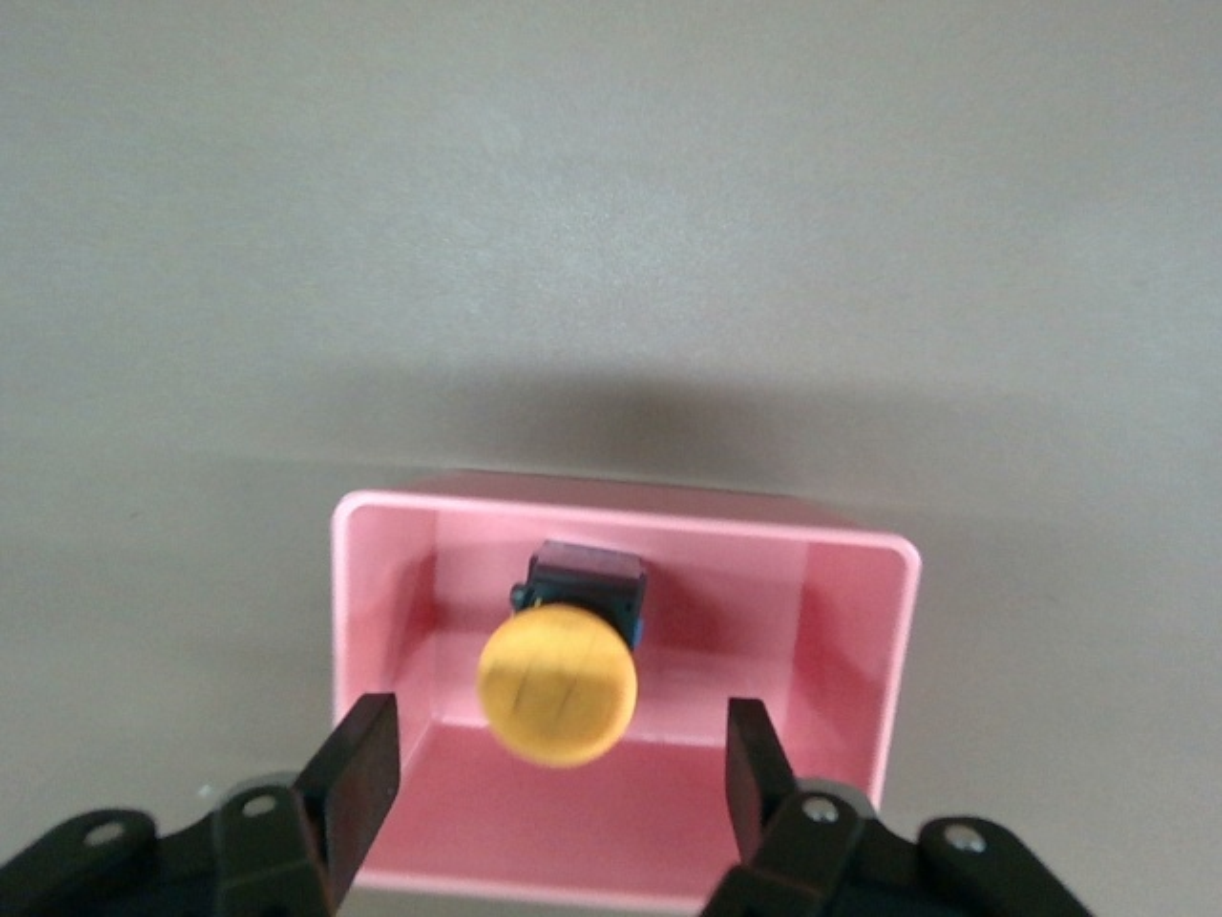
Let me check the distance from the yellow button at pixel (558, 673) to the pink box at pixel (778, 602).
~108 mm
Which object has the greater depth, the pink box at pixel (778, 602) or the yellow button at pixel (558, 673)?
The pink box
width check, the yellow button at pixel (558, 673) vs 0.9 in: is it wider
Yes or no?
Yes
